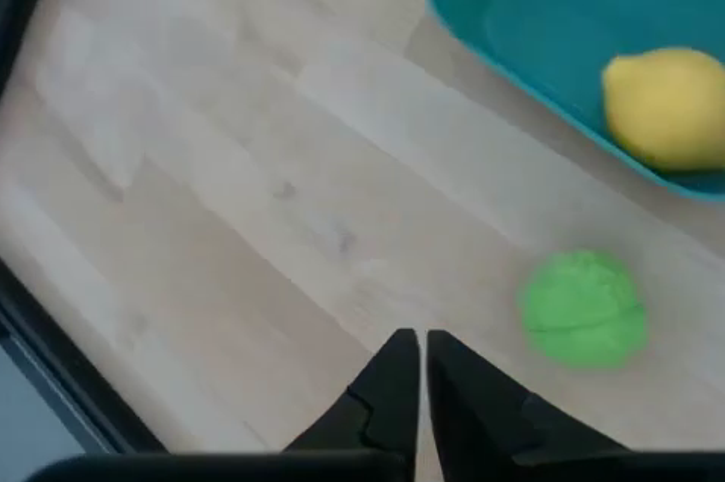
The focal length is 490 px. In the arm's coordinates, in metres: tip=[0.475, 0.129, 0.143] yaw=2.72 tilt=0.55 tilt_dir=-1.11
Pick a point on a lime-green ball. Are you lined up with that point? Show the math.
Lime-green ball: at (583, 316)
Where the gripper would land: (517, 312)
Gap right in the picture ≈ 0.027 m
Gap up in the picture ≈ 0.000 m
Picture right, in the arm's axes = (cos(yaw), sin(yaw)) = (cos(2.72), sin(2.72)) = (-0.912, 0.409)
Picture up, in the arm's axes = (-sin(yaw), cos(yaw)) = (-0.409, -0.912)
Move = gap right × picture right + gap up × picture up = 0.027 × (-0.912, 0.409) + 0.000 × (-0.409, -0.912) = (-0.025, 0.011) m
Target = tip + move = (0.475, 0.129) + (-0.025, 0.011) = (0.450, 0.140) m
Distance to move = √((-0.025)² + 0.011²) = 0.027 m
Lined up (within 0.02 m)? 0.027 ≥ 0.02, so no
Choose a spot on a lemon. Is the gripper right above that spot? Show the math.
Lemon: at (674, 96)
Where the gripper would land: (517, 312)
Gap right in the picture ≈ 0.058 m
Gap up in the picture ≈ 0.080 m
Picture right, in the arm's axes = (cos(yaw), sin(yaw)) = (cos(2.72), sin(2.72)) = (-0.912, 0.409)
Picture up, in the arm's axes = (-sin(yaw), cos(yaw)) = (-0.409, -0.912)
Move = gap right × picture right + gap up × picture up = 0.058 × (-0.912, 0.409) + 0.080 × (-0.409, -0.912) = (-0.086, -0.049) m
Target = tip + move = (0.475, 0.129) + (-0.086, -0.049) = (0.389, 0.080) m
Distance to move = √((-0.086)² + (-0.049)²) = 0.099 m
Lined up (within 0.02 m)? 0.099 ≥ 0.02, so no
